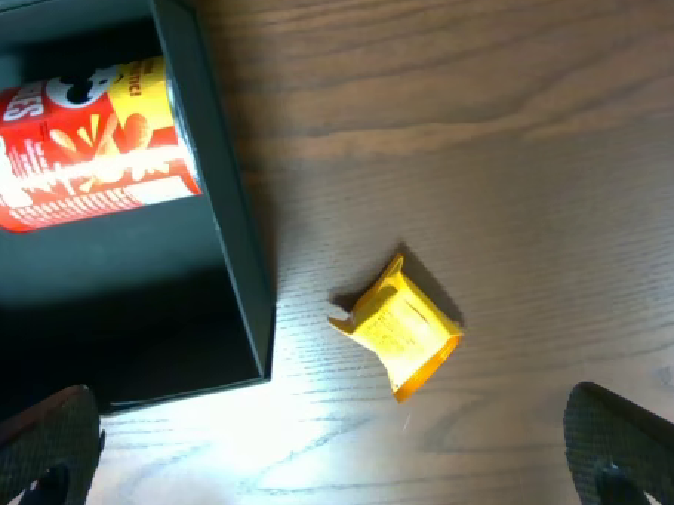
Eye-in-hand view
Could you estimate how far the spot at pixel [58, 25] is from the camera? Measure in cm. Return JSON.

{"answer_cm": 20.9}

I'm wondering how far the spot at pixel [325, 70] is from the spot at pixel [332, 174]. Measure in cm. Return JSON.

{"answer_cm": 5.8}

In this image, which is closer: the spot at pixel [91, 313] or the spot at pixel [191, 174]? Return JSON.

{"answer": "spot at pixel [191, 174]"}

I'm wondering how far the spot at pixel [91, 313] is from the spot at pixel [58, 25]. Measure in cm. Return JSON.

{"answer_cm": 16.8}

What's the distance to the spot at pixel [612, 59] from the camera position? Measure in cm. Return JSON.

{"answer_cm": 27.5}

